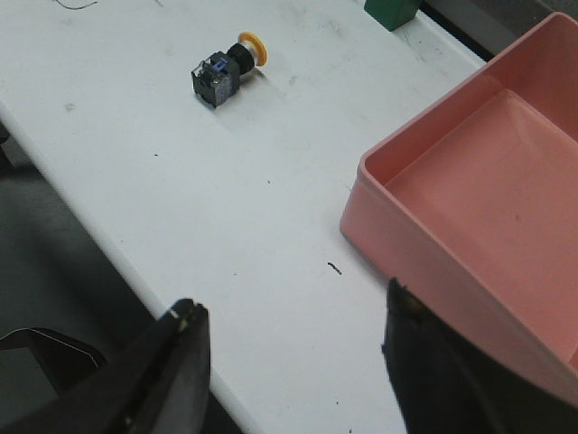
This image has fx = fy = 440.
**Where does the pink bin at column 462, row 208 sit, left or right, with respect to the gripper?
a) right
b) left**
a)

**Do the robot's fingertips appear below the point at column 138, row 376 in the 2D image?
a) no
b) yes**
a)

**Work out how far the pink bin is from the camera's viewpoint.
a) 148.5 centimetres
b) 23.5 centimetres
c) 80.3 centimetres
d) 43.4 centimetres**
d)

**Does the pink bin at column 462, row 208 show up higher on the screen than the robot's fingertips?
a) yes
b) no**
a)

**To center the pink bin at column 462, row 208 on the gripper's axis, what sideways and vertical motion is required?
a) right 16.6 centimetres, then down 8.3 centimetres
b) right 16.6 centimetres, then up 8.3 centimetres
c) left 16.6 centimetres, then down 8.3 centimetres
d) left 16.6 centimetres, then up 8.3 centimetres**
a)

